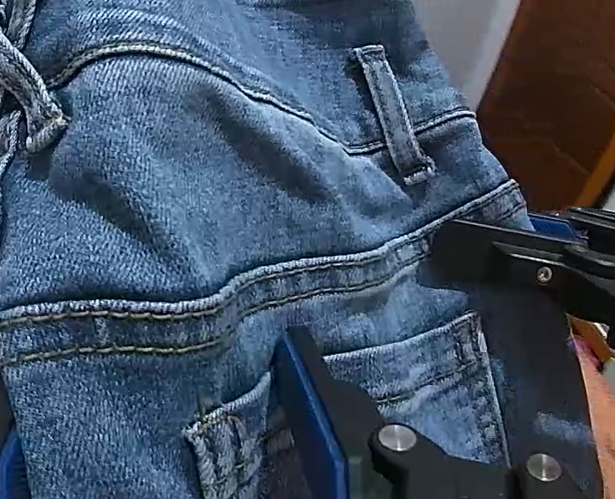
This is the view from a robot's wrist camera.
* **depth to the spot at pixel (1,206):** 8.5 cm
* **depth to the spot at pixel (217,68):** 11.1 cm
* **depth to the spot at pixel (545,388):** 16.4 cm
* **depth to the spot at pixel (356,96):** 16.6 cm
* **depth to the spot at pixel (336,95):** 16.2 cm
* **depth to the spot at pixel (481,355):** 17.0 cm
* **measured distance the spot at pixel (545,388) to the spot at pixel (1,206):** 17.5 cm
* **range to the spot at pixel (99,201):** 8.8 cm
